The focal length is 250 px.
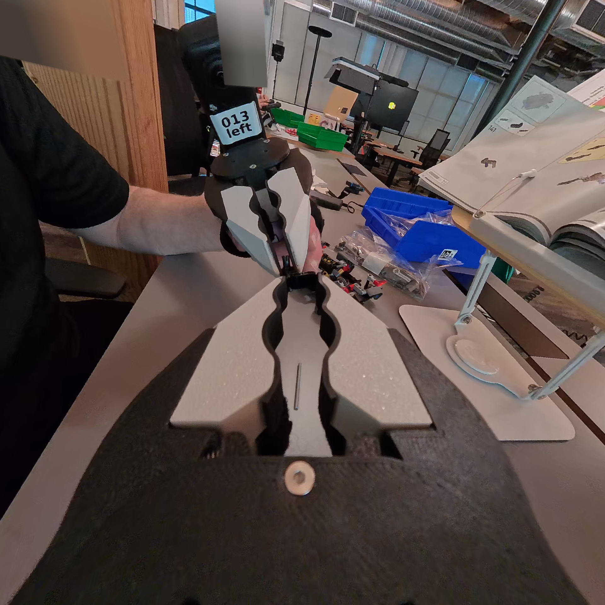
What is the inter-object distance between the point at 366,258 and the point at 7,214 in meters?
0.492

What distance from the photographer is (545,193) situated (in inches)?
11.26

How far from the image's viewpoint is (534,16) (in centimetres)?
360.2

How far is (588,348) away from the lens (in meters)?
0.247

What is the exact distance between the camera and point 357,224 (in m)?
0.723

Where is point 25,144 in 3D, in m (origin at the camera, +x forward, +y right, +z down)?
(0.260, -0.284, -0.162)

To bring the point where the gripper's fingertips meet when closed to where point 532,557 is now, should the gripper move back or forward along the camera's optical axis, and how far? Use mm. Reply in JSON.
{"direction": "back", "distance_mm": 109}

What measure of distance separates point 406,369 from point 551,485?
330mm

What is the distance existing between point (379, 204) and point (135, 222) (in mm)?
582

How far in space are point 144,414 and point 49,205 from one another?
1.306ft

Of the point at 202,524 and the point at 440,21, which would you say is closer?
the point at 202,524

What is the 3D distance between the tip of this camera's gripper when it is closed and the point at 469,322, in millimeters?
384

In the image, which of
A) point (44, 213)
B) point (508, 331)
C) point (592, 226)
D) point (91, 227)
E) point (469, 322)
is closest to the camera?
point (592, 226)

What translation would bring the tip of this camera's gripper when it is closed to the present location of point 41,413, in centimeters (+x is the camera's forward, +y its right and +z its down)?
(11.0, -27.0, 13.0)

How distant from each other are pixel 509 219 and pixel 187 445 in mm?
376

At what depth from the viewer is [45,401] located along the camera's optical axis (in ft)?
0.878

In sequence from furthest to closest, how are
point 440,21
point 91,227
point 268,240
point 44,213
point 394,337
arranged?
point 440,21 → point 91,227 → point 44,213 → point 268,240 → point 394,337

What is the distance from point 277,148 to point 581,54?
325.92 inches

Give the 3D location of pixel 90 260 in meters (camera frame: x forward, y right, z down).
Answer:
(0.707, -0.590, -0.118)

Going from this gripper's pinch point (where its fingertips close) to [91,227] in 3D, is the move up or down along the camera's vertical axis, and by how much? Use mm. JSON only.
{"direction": "up", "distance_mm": 95}

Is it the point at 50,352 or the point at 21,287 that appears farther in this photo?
the point at 50,352

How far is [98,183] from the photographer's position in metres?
0.335

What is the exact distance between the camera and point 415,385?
0.073 m

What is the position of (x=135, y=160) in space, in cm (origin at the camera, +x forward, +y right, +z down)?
(56.6, -37.1, -31.7)

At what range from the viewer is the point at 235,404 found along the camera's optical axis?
67 mm

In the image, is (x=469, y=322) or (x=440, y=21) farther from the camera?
(x=440, y=21)

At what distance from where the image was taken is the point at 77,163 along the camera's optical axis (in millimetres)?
308
